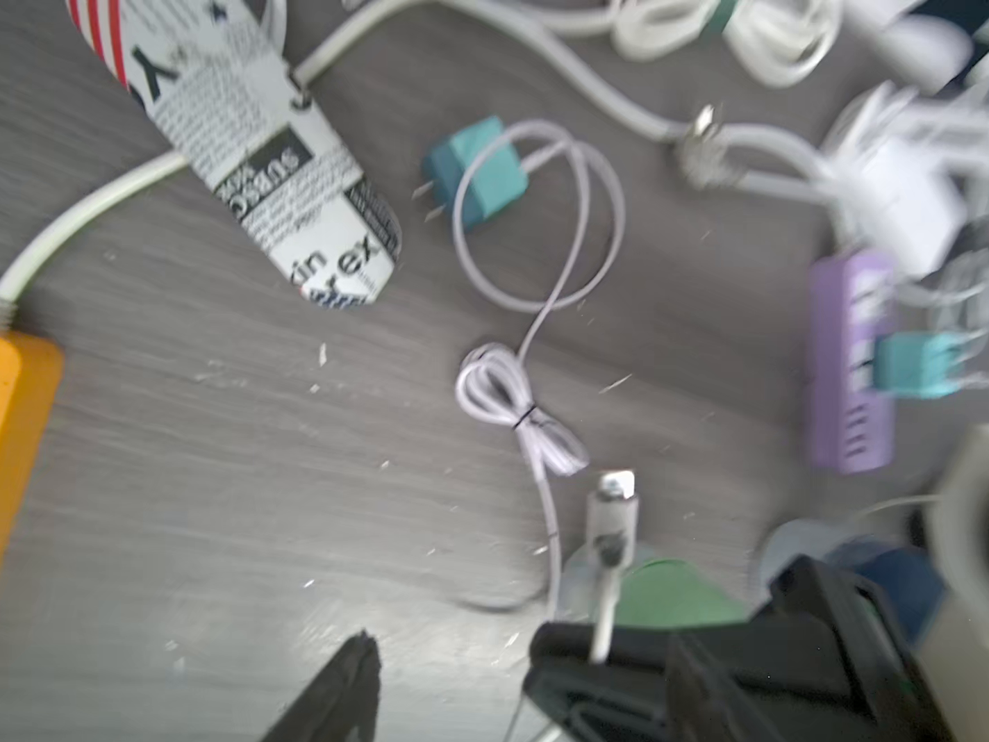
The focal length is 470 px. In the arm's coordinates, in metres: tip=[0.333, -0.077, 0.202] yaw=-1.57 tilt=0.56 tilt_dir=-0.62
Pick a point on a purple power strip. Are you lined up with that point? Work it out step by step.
Purple power strip: pixel (848, 308)
Where the gripper would land: (399, 485)
Offset right in the image ≈ 0.327 m
Offset up in the image ≈ 0.110 m
Image right, in the arm's axes = (cos(yaw), sin(yaw)) = (cos(-1.57), sin(-1.57)) = (0.001, -1.000)
Image up, in the arm's axes = (-sin(yaw), cos(yaw)) = (1.000, 0.001)
Move = offset right × image right + offset up × image up = 0.327 × (0.001, -1.000) + 0.110 × (1.000, 0.001) = (0.110, -0.327) m
Target = tip + move = (0.333, -0.077) + (0.110, -0.327) = (0.443, -0.404) m
Distance to move = √(0.110² + (-0.327)²) = 0.345 m
Lined up (within 0.02 m)? 0.345 ≥ 0.02, so no
